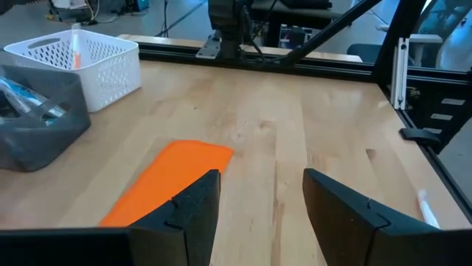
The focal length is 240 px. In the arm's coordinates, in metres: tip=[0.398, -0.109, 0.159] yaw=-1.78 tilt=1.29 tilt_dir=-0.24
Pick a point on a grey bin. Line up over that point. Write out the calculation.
Grey bin: at (35, 140)
Going straight down, the gripper lands: below the picture
Error right in the picture ≈ -0.255 m
Error up in the picture ≈ 0.157 m
Picture right, in the arm's axes = (cos(yaw), sin(yaw)) = (cos(-1.78), sin(-1.78)) = (-0.208, -0.978)
Picture up, in the arm's axes = (-sin(yaw), cos(yaw)) = (0.978, -0.208)
Move = error right × picture right + error up × picture up = -0.255 × (-0.208, -0.978) + 0.157 × (0.978, -0.208) = (0.207, 0.217) m
Goal = tip + move = (0.398, -0.109) + (0.207, 0.217) = (0.605, 0.108) m
Length of the move = √(0.207² + 0.217²) = 0.300 m
Already lined up (within 0.02 m)? 0.300 ≥ 0.02, so no
